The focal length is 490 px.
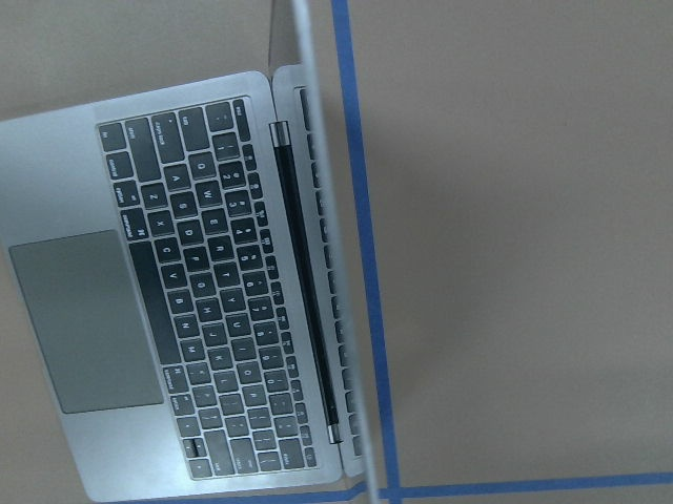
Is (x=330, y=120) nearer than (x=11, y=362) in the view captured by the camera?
Yes

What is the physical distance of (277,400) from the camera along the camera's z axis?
14.31 inches

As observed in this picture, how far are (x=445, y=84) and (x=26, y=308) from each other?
0.335 m

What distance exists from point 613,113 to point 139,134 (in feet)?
0.988

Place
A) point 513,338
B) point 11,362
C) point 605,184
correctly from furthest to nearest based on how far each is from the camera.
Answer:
point 11,362, point 513,338, point 605,184

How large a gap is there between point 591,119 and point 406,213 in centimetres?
12.8

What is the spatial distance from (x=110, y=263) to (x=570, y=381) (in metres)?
0.338

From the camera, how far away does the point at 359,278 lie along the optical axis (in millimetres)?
344

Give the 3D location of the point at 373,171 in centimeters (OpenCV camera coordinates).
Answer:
(2.5, -5.5, 32.4)

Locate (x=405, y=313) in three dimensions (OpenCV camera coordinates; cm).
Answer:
(4.9, 4.2, 34.8)

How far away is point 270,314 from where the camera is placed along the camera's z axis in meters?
0.346

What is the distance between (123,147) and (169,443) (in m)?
0.226

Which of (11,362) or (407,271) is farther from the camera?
(11,362)

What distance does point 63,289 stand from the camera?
1.155 feet

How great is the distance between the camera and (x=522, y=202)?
1.050 feet

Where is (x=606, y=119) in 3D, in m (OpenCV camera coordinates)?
(0.167, -0.084, 0.301)

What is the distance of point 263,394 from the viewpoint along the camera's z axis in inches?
14.28

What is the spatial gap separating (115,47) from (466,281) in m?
0.280

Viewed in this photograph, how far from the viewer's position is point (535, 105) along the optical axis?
11.95 inches

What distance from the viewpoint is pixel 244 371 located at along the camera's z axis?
35.9cm

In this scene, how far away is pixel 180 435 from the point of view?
37.8cm

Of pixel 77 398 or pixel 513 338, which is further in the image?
pixel 77 398

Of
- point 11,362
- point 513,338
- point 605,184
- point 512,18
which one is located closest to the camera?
point 512,18
